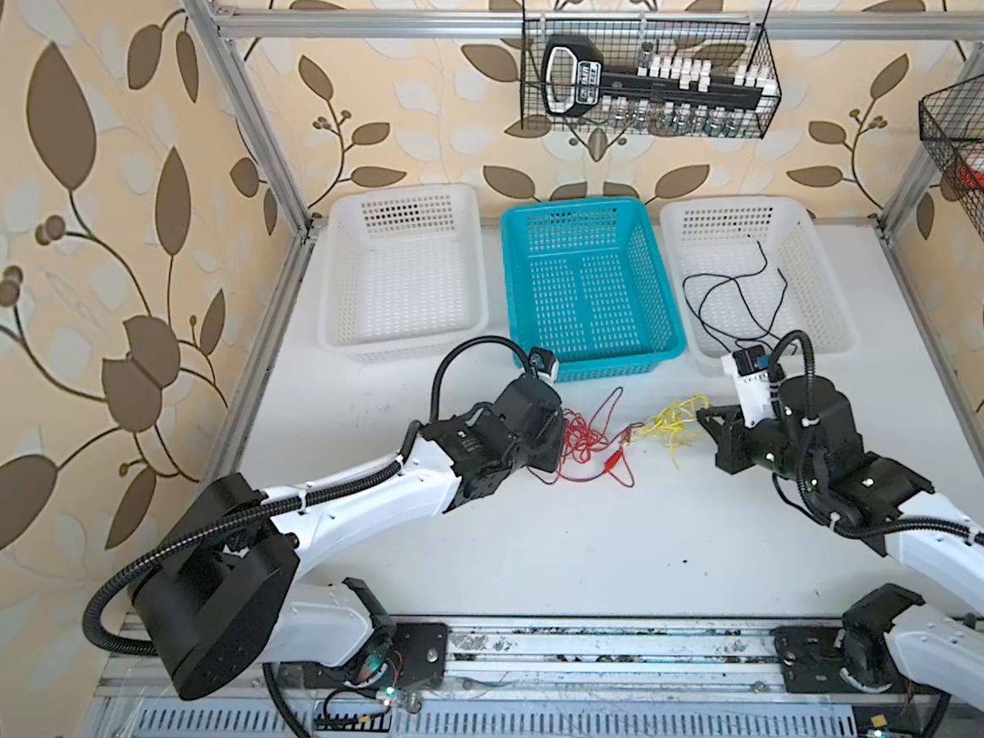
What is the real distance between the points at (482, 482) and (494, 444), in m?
0.051
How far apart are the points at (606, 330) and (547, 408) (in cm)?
41.4
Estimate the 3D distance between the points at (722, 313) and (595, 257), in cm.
25.6
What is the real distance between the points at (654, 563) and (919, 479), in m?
0.371
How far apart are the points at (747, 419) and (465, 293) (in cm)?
56.2
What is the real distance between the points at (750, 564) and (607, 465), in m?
0.227
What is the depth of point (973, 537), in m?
0.514
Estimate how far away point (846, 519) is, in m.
0.588
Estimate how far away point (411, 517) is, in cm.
56.6
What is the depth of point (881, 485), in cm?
59.5
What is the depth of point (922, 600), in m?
0.651
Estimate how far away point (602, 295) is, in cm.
110.9
